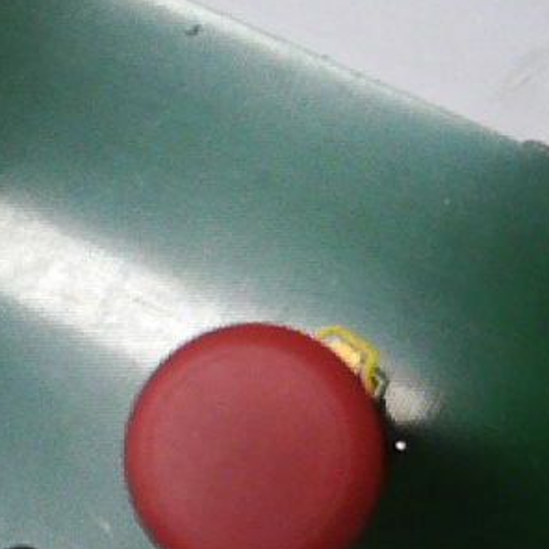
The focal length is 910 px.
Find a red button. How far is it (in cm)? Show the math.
Position in the image: (253, 446)
Opposite edges: (125, 456), (383, 456)
Span in the image = 383 − 125 = 258 px
Actual span ≈ 3.5 cm
Depth = focal length × actual span ÷ span in the image = 910 × 3.5 ÷ 258 = 12.3 cm
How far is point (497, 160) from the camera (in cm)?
20.7
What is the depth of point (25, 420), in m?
0.21
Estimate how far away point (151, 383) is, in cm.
12.6
